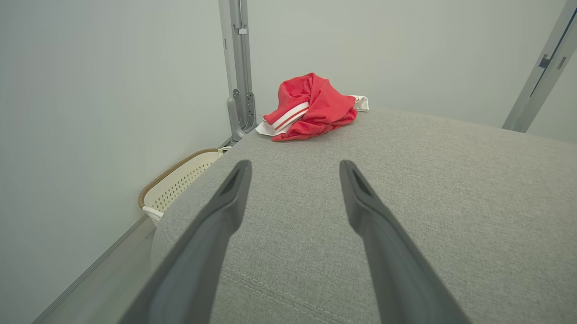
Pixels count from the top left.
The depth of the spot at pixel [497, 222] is 23 cm.
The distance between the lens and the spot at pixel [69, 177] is 40 cm.
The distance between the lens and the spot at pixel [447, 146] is 36 cm.
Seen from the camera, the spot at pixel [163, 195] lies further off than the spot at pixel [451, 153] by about 26 cm.
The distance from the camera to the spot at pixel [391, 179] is 29 cm.
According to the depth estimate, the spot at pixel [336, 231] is 24 cm from the camera.
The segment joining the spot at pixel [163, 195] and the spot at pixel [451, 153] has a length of 66 cm.
